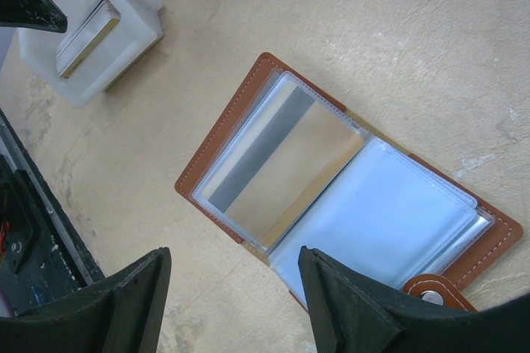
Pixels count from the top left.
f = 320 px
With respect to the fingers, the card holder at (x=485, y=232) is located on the right.
